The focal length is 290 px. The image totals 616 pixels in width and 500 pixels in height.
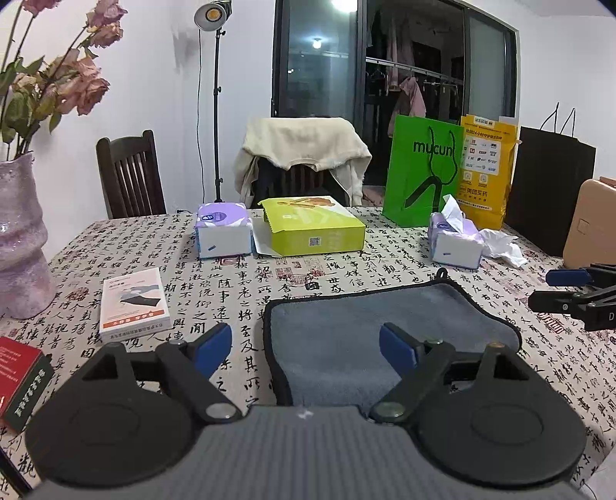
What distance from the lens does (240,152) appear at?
4.294 feet

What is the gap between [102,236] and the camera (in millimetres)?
576

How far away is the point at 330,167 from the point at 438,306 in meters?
1.181

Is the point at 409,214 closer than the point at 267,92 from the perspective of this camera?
Yes

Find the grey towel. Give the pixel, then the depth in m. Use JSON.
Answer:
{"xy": [340, 343], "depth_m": 0.303}

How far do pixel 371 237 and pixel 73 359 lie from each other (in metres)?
0.586

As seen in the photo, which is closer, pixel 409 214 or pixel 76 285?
pixel 76 285

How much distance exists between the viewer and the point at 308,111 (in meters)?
1.971

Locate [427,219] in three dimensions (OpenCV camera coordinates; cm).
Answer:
(30.8, -9.6, 68.1)

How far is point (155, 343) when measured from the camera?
300mm

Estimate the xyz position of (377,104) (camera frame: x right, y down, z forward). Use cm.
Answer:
(82.9, -178.4, 295.8)

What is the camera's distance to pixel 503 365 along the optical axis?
7.5 centimetres

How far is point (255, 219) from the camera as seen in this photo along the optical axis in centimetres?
67.8

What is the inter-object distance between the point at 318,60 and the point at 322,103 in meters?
0.347

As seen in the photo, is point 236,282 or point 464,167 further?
point 464,167

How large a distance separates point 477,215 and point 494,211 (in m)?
0.054

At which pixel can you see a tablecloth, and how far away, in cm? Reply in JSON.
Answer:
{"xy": [216, 277], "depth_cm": 44.1}

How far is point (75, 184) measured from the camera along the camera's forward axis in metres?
0.561

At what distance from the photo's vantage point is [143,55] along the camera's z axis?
0.844 metres
